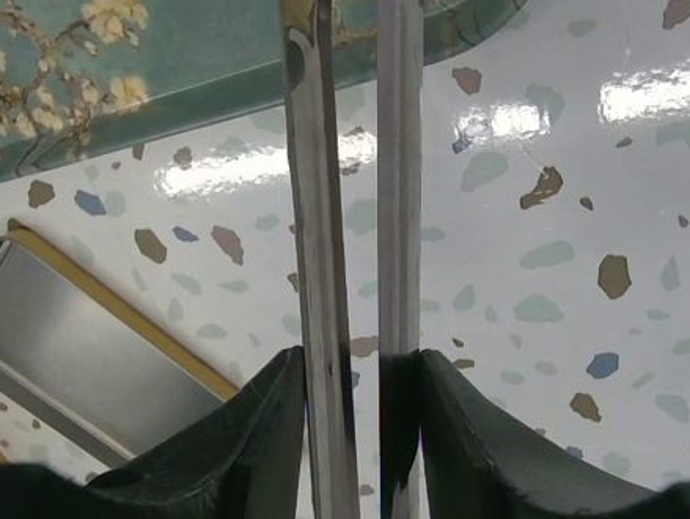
distant one of the spot at pixel (477, 235), the spot at pixel (173, 276): The spot at pixel (173, 276).
depth reading for the spot at pixel (223, 436): 90 mm.
farther item, the spot at pixel (46, 29) vs the spot at pixel (98, 382): The spot at pixel (98, 382).
depth of the spot at pixel (525, 332): 262 mm.
point-to-point distance the spot at pixel (187, 225)–the spot at pixel (98, 382): 136 mm.
camera-to-spot at pixel (187, 225) distance: 279 mm.
measured distance the spot at pixel (223, 436) to the spot at pixel (46, 29): 209 mm.
the spot at pixel (173, 276) to the spot at pixel (525, 332) straight line: 164 mm.
